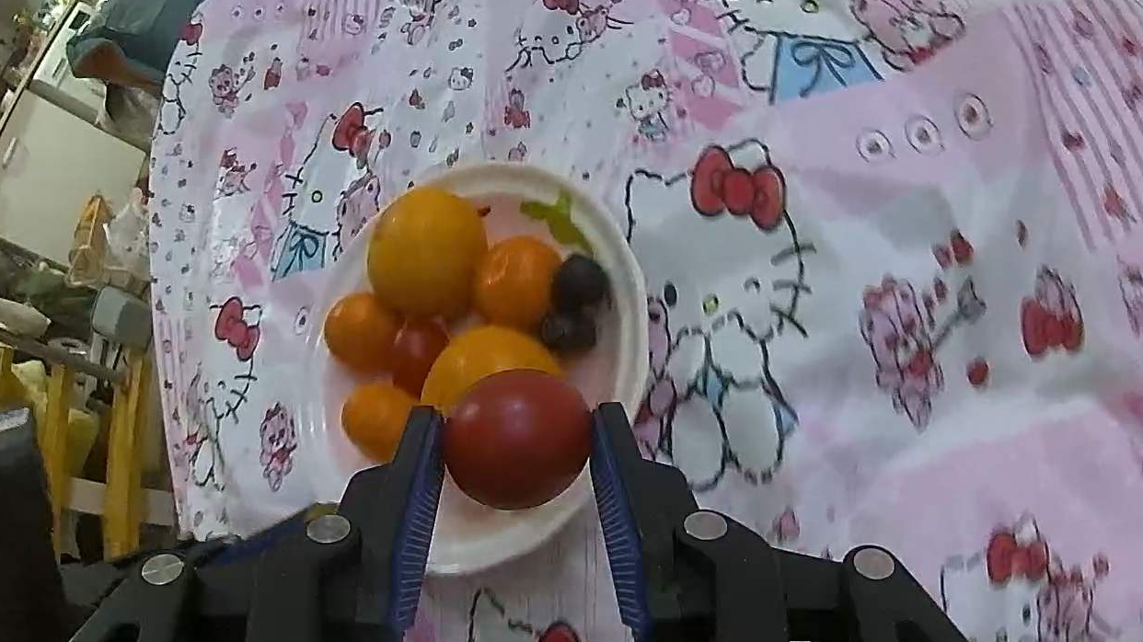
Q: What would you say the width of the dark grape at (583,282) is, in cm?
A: ~2.3 cm
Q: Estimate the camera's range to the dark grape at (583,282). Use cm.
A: ~22.8 cm
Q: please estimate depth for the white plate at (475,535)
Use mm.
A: ~220 mm
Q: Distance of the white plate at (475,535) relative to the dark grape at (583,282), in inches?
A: ~4.5 in
